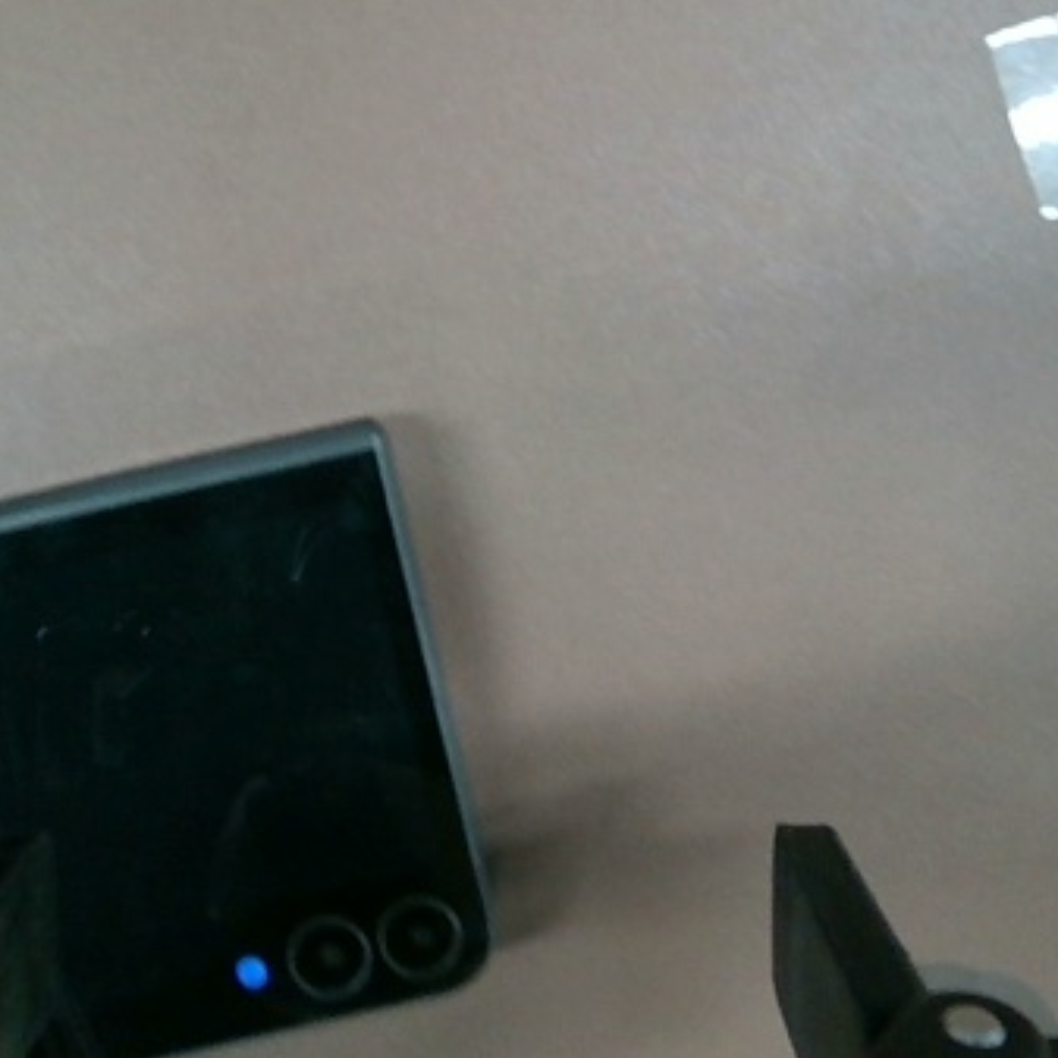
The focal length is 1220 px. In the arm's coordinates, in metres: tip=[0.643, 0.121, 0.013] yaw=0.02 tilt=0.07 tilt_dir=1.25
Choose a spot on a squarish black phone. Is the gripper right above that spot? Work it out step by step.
Squarish black phone: at (196, 742)
Spot straight below the gripper: (423, 824)
Error right in the image: about -0.033 m
Error up in the image: about 0.013 m
Image right, in the arm's axes = (cos(yaw), sin(yaw)) = (cos(0.02), sin(0.02)) = (1.000, 0.020)
Image up, in the arm's axes = (-sin(yaw), cos(yaw)) = (-0.020, 1.000)
Move = error right * image right + error up * image up = -0.033 * (1.000, 0.020) + 0.013 * (-0.020, 1.000) = (-0.033, 0.012) m
New position = tip + move = (0.643, 0.121) + (-0.033, 0.012) = (0.610, 0.133) m
Distance to move = sqrt((-0.033)^2 + 0.012^2) = 0.035 m
Lined up (within 0.02 m)? 0.035 >= 0.02, so no
